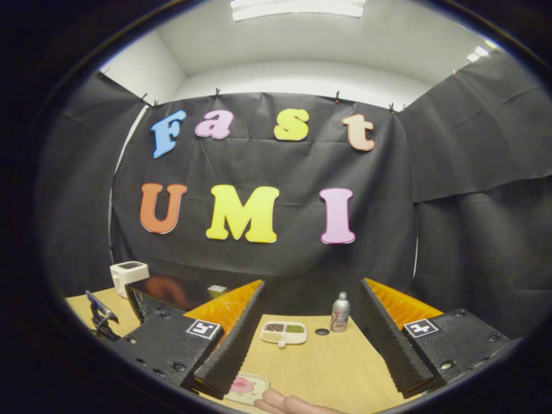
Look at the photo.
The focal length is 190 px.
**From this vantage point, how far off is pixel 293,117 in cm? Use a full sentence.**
Looking through the camera, pixel 293,117 is about 91.4cm away.

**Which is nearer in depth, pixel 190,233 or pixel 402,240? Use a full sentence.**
In this photo, of pixel 190,233 and pixel 402,240, the one closer to the camera is pixel 402,240.

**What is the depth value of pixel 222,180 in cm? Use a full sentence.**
From the lens, pixel 222,180 is about 88.4cm away.

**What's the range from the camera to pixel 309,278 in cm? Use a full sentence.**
Pixel 309,278 appears at a camera distance of 79.5cm.

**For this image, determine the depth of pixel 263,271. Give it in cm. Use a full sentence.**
Along the camera's viewing axis, pixel 263,271 is 81.1cm out.

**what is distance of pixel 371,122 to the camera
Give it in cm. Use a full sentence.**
The camera is separated from pixel 371,122 by 87.1cm.

